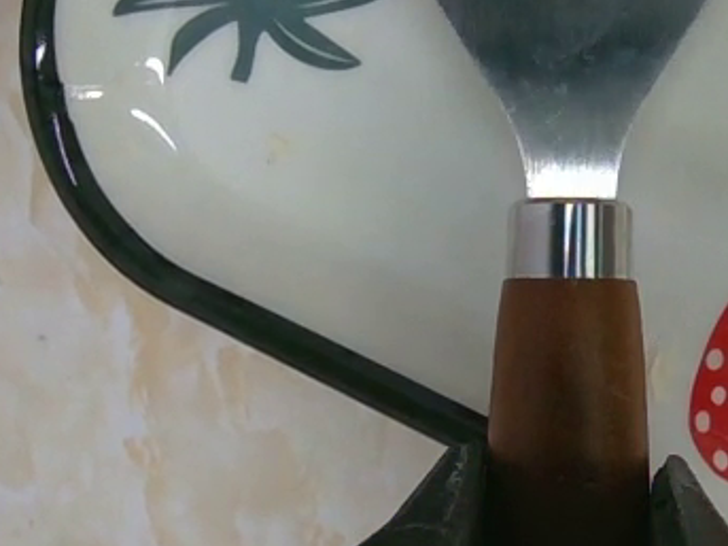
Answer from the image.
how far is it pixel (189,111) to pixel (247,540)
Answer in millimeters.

97 mm

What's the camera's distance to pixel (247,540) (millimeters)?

221 mm

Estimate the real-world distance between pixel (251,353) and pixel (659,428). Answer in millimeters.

91 mm

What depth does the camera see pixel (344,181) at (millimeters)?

187 mm

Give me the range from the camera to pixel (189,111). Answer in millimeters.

199 mm

